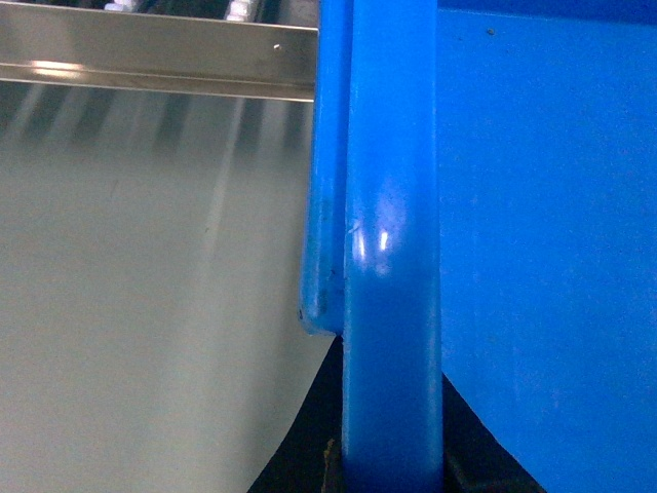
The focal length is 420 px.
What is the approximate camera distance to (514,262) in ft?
0.750

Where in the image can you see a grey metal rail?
[155,57]

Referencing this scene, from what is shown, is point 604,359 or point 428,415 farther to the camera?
point 604,359

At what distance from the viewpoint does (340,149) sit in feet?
0.273

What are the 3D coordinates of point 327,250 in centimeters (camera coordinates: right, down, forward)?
(-0.2, -0.1, 8.4)

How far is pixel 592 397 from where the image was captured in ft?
0.707

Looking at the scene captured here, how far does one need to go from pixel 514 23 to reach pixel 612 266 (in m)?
0.162

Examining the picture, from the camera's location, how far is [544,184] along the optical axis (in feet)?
0.801

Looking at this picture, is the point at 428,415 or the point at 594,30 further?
the point at 594,30

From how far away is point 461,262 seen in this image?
0.224m

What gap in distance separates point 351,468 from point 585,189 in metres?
0.243

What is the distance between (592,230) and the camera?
0.238 metres

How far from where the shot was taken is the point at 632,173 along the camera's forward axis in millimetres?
247

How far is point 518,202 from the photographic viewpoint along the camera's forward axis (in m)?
0.239

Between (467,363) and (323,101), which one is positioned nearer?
(323,101)

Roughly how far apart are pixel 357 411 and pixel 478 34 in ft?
0.863

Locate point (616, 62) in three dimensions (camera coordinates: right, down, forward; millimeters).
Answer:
(175, -122, 259)

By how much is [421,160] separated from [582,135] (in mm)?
232
